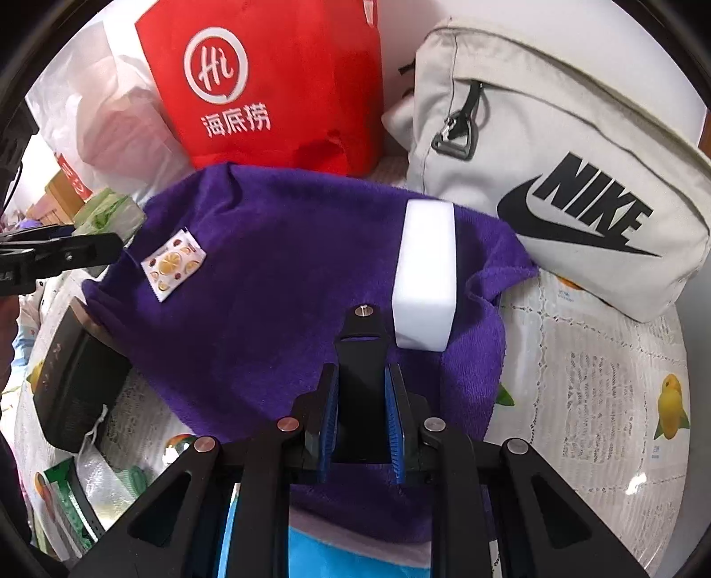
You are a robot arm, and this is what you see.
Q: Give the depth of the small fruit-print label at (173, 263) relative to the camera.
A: 217 mm
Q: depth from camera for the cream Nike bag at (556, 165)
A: 128 mm
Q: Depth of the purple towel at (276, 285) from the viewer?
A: 199 mm
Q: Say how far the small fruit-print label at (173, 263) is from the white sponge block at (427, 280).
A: 232 mm
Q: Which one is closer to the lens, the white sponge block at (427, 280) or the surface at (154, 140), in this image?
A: the white sponge block at (427, 280)
